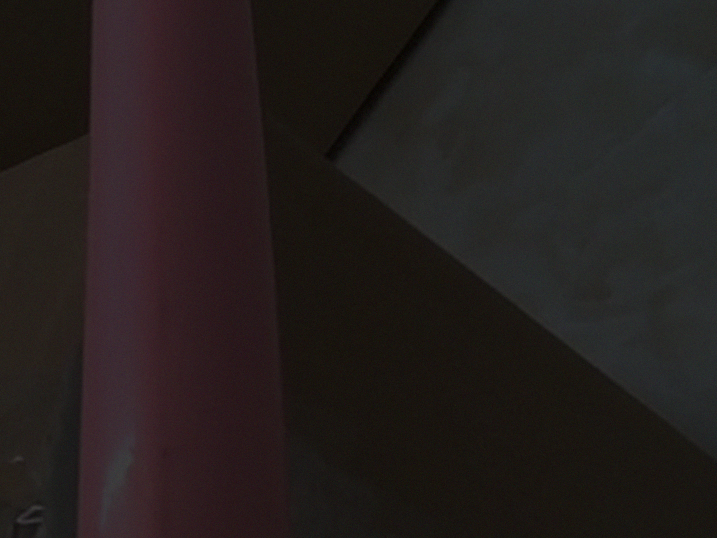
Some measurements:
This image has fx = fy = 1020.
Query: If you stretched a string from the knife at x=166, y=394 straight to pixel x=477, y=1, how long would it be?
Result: Approximately 380 mm
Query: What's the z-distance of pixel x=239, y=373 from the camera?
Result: Approximately 61 mm
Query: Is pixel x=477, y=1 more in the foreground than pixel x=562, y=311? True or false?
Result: False
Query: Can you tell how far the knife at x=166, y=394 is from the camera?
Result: Approximately 59 mm
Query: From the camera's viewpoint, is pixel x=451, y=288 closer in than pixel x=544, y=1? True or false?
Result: True
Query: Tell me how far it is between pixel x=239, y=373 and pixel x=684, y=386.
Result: Approximately 227 mm
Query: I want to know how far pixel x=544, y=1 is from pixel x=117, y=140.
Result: Approximately 342 mm
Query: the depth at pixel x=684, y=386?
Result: Approximately 269 mm
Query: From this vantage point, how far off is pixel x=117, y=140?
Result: Approximately 68 mm
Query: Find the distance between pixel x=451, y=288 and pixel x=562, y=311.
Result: Approximately 137 mm
